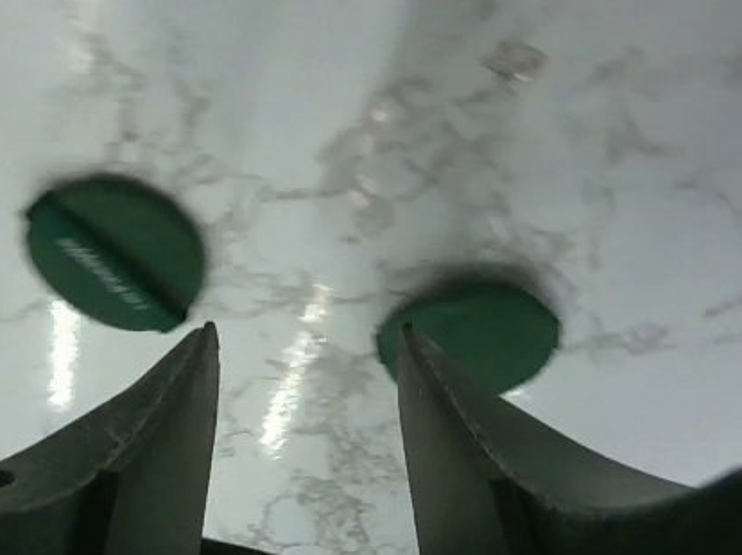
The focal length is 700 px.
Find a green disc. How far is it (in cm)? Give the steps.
Pixel: (113, 246)
Opposite edges: (30, 207), (197, 291)
Span in pixels = √((197 − 30)² + (291 − 207)²) = 187 px
True span ≈ 5.0 cm
Distance = focal length × true span / span in pixels = 700 × 5.0 / 187 = 18.7 cm
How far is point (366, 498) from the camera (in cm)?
26.5
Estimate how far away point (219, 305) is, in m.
0.213
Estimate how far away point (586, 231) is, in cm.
18.5
